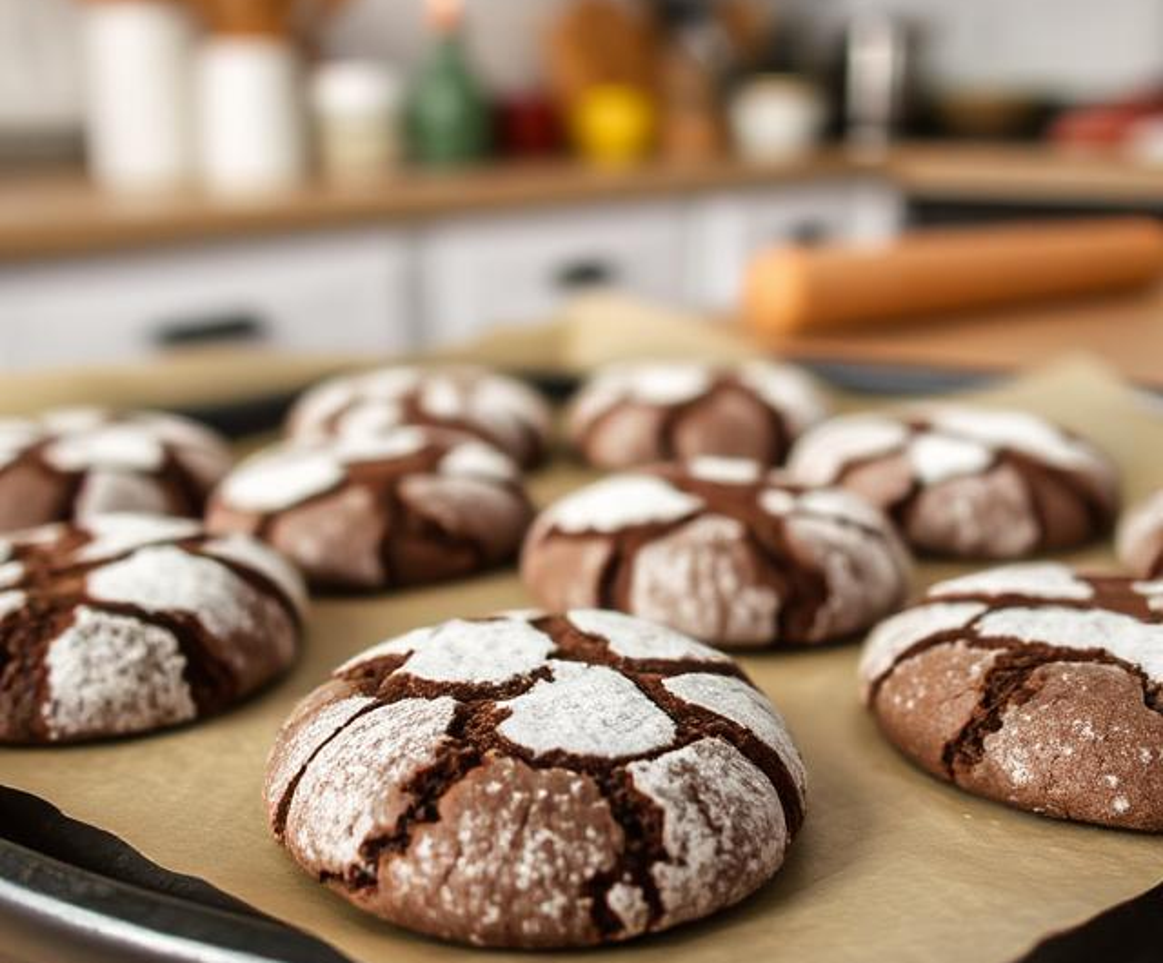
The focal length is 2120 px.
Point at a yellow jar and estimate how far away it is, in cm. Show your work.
Position in the image: (613, 124)
Opposite edges: (575, 144), (653, 104)
Apparent span = sqrt((653 - 575)^2 + (144 - 104)^2) = 88 px
Physical span: about 10.1 cm
Distance from the camera = focal length * physical span / apparent span = 2120 * 10.1 / 88 = 243.3 cm
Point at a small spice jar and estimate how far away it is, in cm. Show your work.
Position in the image: (355, 119)
Opposite edges: (353, 60), (357, 180)
Apparent span = sqrt((357 - 353)^2 + (180 - 60)^2) = 120 px
Physical span: about 12.5 cm
Distance from the camera = focal length * physical span / apparent span = 2120 * 12.5 / 120 = 220.8 cm
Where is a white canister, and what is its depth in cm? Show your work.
Position in the image: (249, 115)
Opposite edges: (244, 37), (255, 193)
Apparent span = sqrt((255 - 244)^2 + (193 - 37)^2) = 156 px
Physical span: about 15.5 cm
Distance from the camera = focal length * physical span / apparent span = 2120 * 15.5 / 156 = 210.6 cm
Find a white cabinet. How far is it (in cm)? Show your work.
Position in the image: (544, 262)
Opposite edges: (418, 286), (684, 237)
Apparent span = sqrt((684 - 418)^2 + (286 - 237)^2) = 270 px
Physical span: about 26.7 cm
Distance from the camera = focal length * physical span / apparent span = 2120 * 26.7 / 270 = 209.6 cm
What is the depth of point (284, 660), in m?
1.222
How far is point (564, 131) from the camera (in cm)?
253.6
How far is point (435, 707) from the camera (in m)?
1.099
